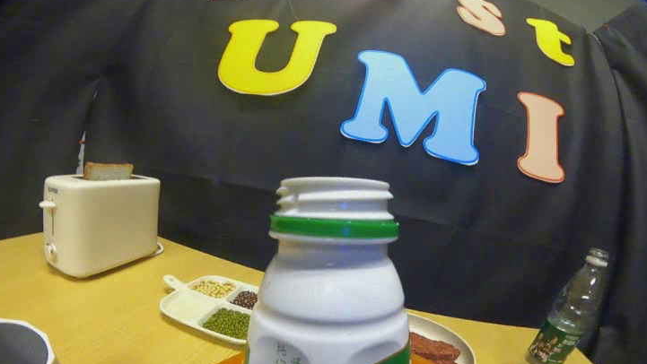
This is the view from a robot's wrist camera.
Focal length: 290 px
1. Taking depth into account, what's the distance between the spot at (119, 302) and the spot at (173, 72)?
Roughly 81.6 cm.
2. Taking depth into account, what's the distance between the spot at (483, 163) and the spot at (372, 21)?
Roughly 56.5 cm.
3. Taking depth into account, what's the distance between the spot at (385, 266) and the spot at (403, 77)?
Roughly 75.4 cm.
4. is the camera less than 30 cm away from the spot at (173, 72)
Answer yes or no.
no
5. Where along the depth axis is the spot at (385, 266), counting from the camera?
Close to 8.2 cm.
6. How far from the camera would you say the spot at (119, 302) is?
It's about 30.9 cm away.
